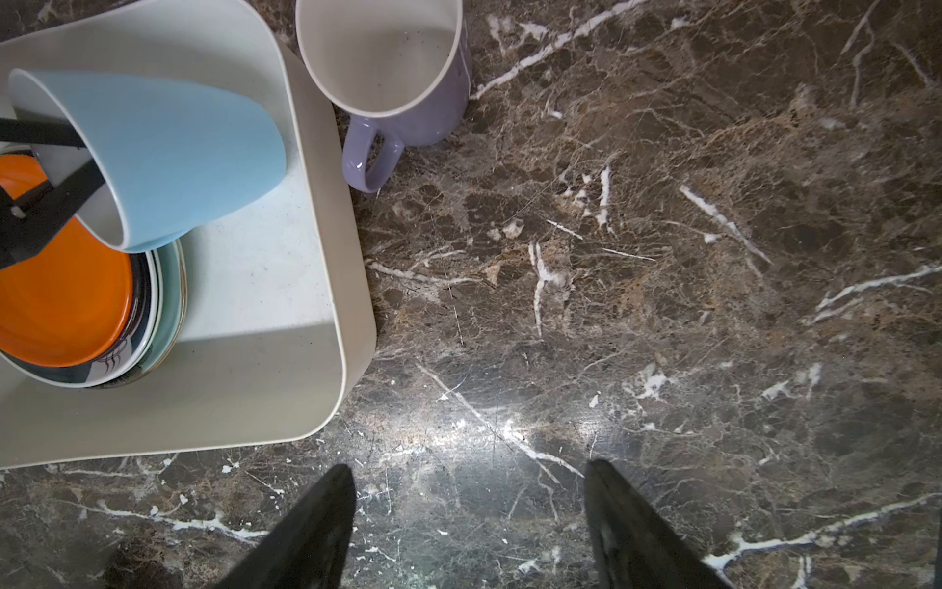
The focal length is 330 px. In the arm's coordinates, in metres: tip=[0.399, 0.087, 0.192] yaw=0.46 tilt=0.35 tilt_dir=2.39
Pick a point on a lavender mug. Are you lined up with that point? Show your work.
Lavender mug: pixel (397, 58)
Where the gripper would land: (495, 326)
Offset right in the image ≈ -0.076 m
Offset up in the image ≈ 0.192 m
Image right, in the arm's axes = (cos(yaw), sin(yaw)) = (cos(0.46), sin(0.46)) = (0.896, 0.444)
Image up, in the arm's axes = (-sin(yaw), cos(yaw)) = (-0.444, 0.896)
Move = offset right · image right + offset up · image up = -0.076 · (0.896, 0.444) + 0.192 · (-0.444, 0.896) = (-0.153, 0.138) m
Target = tip + move = (0.399, 0.087) + (-0.153, 0.138) = (0.246, 0.225) m
Distance to move = √((-0.153)² + 0.138²) = 0.206 m
Lined up (within 0.02 m)? 0.206 ≥ 0.02, so no
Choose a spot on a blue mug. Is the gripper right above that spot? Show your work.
Blue mug: pixel (184, 146)
Where the gripper would land: (495, 326)
Offset right in the image ≈ -0.171 m
Offset up in the image ≈ 0.113 m
Image right, in the arm's axes = (cos(yaw), sin(yaw)) = (cos(0.46), sin(0.46)) = (0.896, 0.444)
Image up, in the arm's axes = (-sin(yaw), cos(yaw)) = (-0.444, 0.896)
Move = offset right · image right + offset up · image up = -0.171 · (0.896, 0.444) + 0.113 · (-0.444, 0.896) = (-0.203, 0.025) m
Target = tip + move = (0.399, 0.087) + (-0.203, 0.025) = (0.196, 0.112) m
Distance to move = √((-0.203)² + 0.025²) = 0.205 m
Lined up (within 0.02 m)? 0.205 ≥ 0.02, so no
